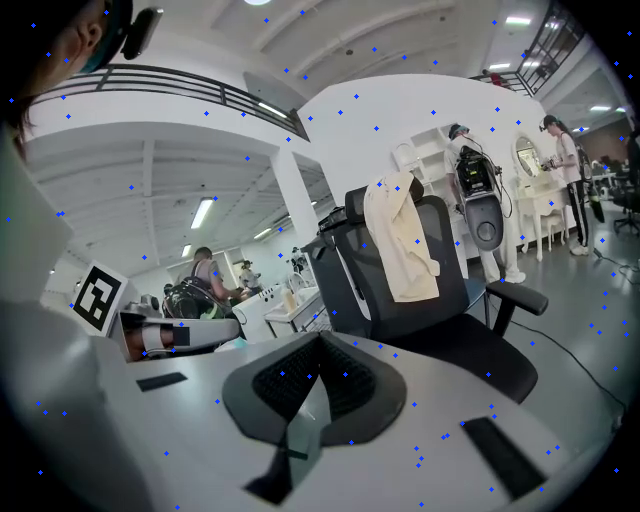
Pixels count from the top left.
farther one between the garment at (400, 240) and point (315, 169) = point (315, 169)
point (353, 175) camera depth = 2.17 m
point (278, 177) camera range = 1.79 m
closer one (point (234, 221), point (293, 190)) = point (293, 190)
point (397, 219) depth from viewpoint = 0.54 m
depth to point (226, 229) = 4.35 m
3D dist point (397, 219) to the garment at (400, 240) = 0.08 m
